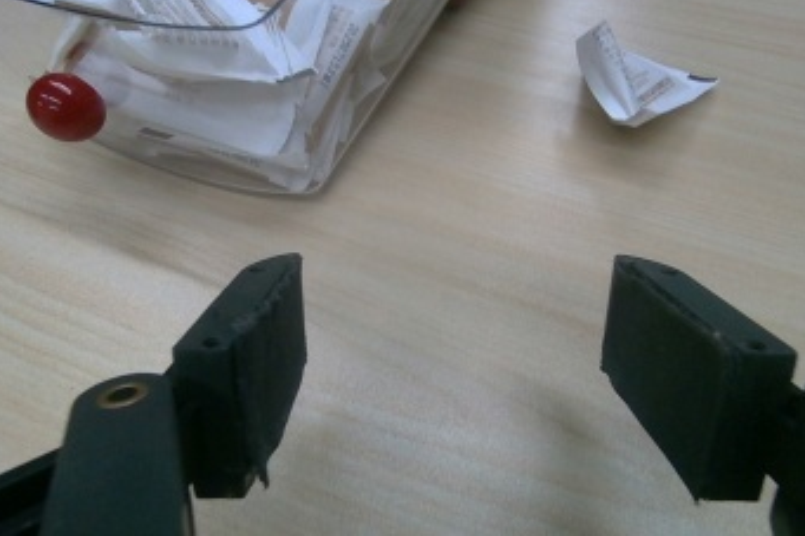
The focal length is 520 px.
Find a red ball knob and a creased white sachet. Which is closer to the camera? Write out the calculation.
Red ball knob: pixel (64, 105), depth ≈ 12.7 cm
Creased white sachet: pixel (664, 93), depth ≈ 18.0 cm
Compare the depths: 12.7 < 18.0
Closer to the camera: red ball knob
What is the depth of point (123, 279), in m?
0.14
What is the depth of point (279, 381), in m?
0.08
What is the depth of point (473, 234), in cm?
14.8
